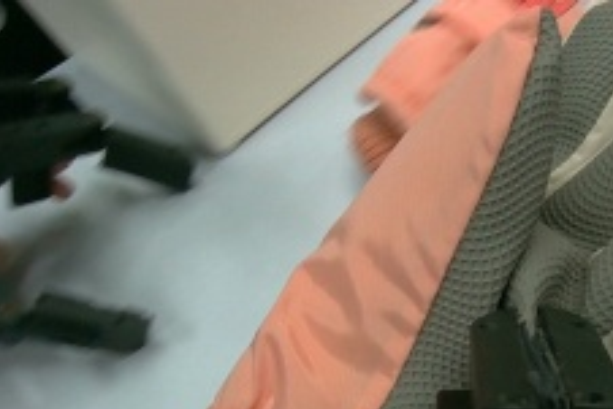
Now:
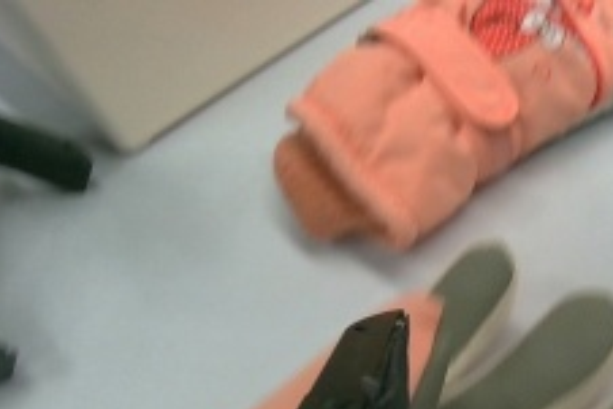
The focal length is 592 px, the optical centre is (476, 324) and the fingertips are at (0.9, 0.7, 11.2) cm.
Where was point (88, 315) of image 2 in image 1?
[204, 288]
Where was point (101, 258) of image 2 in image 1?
[211, 241]
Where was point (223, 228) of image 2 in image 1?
[311, 204]
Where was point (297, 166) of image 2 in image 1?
[374, 139]
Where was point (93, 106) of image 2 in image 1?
[193, 115]
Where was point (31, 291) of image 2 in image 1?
[155, 274]
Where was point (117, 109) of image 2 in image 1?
[212, 115]
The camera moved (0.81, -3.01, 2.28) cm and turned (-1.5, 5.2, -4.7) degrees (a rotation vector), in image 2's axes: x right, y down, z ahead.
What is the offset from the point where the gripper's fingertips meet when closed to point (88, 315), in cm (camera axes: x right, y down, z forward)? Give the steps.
Match in image 1: (204, 288)
Lens distortion: small
Corrected for the turn = (204, 288) rotated by (1.5, -5.2, 4.7) degrees = (140, 245)
Parallax in y = 245 - 315 = -70 px
Pixels from centre = 245 - 324 = -79 px
Depth = (focal length * move down - pixels from centre * move ahead) / parallax = (592 * (-3.01) - (-79) * 2.28) / (-70) = (-1781.92 - (-180.12)) / (-70) = -1601.8 / (-70) = 22.9 cm
Right of the camera: about -15.2 cm
Down from the camera: about -0.3 cm
From the fingertips = (right, down, depth) - fingertips = (-15.2, -0.3, 22.9) - (0.9, 0.7, 11.2) = (-16.1, -1.0, 11.7) cm
Would the fingertips close on that exact spot? no
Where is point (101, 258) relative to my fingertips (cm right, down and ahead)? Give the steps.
Match in image 1: (211, 241)
Lens distortion: small
Corrected for the turn = (211, 241) rotated by (1.5, -5.2, 4.7) degrees = (151, 196)
Parallax in y = 196 - 258 = -62 px
Pixels from centre = 196 - 324 = -128 px
Depth = (focal length * move down - pixels from centre * move ahead) / parallax = (592 * (-3.01) - (-128) * 2.28) / (-62) = (-1781.92 - (-291.84)) / (-62) = -1490.08 / (-62) = 24.0 cm
Right of the camera = (x - centre x) * depth / focal length = (101 - 476) * 24.0 / 592 = -15.2 cm
Down from the camera = (y - centre y) * depth / focal length = (258 - 324) * 24.0 / 592 = -2.7 cm
From the fingertips = (right, down, depth) - fingertips = (-15.2, -2.7, 24.0) - (0.9, 0.7, 11.2) = (-16.1, -3.4, 12.8) cm
Would the fingertips close on that exact spot? no
